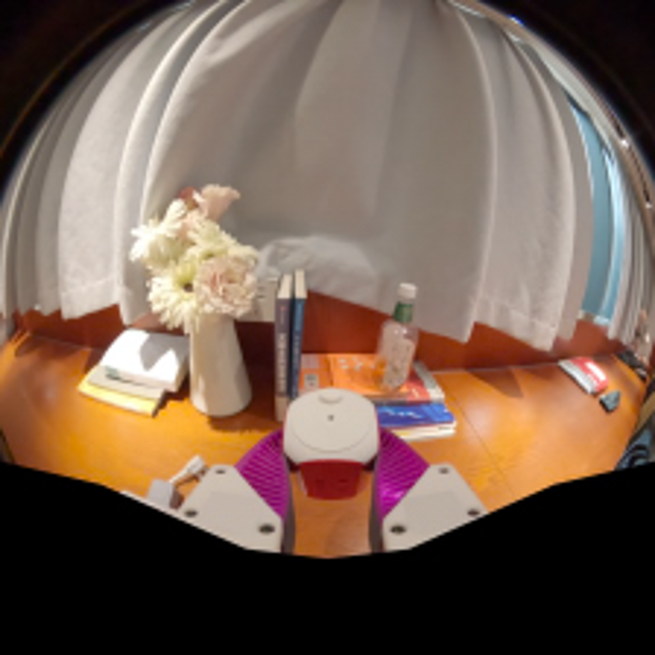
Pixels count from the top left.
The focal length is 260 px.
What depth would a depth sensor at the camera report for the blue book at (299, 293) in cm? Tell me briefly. Depth: 35.7 cm.
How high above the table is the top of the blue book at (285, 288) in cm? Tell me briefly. It reaches 23.7 cm.
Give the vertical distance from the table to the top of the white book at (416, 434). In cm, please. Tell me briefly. It reaches 1.5 cm.
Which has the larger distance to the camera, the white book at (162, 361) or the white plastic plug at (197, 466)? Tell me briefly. I think the white book.
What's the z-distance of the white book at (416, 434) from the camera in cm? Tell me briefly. The depth is 42.0 cm.
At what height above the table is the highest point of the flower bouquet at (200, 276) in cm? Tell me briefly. It reaches 38.2 cm.
